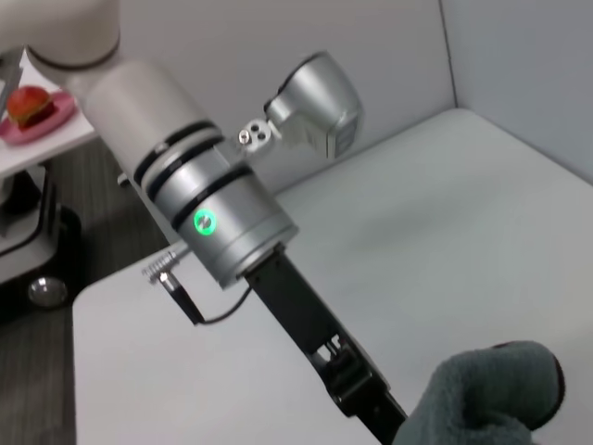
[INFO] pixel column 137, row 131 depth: 285 mm
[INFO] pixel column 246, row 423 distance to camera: 522 mm
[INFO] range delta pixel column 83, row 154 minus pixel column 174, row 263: 2244 mm
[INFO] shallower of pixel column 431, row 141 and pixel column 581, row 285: pixel column 581, row 285
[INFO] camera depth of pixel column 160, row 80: 303 mm
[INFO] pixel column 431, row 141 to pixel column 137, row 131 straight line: 476 mm
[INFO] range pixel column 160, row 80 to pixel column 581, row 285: 413 mm
